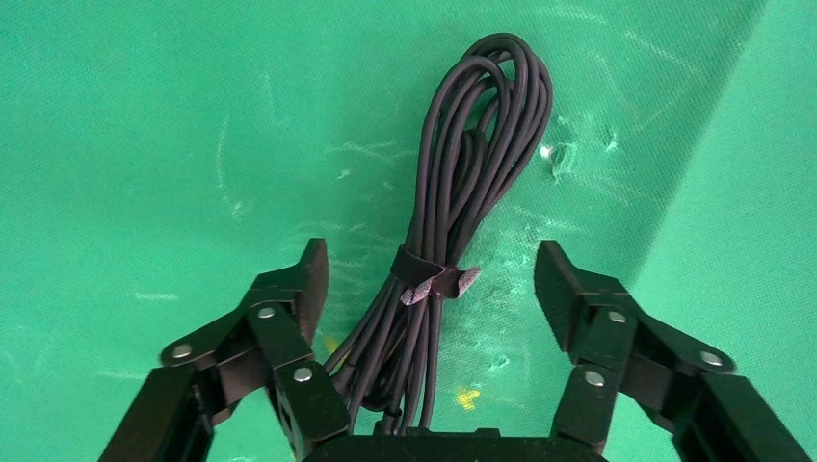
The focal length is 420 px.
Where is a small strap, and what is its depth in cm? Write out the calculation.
Pixel: (434, 278)
Edge pixels: (391, 271), (464, 292)
Apparent span = √((464 - 391)² + (292 - 271)²) = 76 px
Physical span ≈ 3.1 cm
Distance from the camera = focal length · physical span / apparent span = 420 · 3.1 / 76 = 17.1 cm
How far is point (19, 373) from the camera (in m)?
0.19
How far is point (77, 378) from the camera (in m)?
0.19
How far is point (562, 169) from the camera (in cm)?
17.1
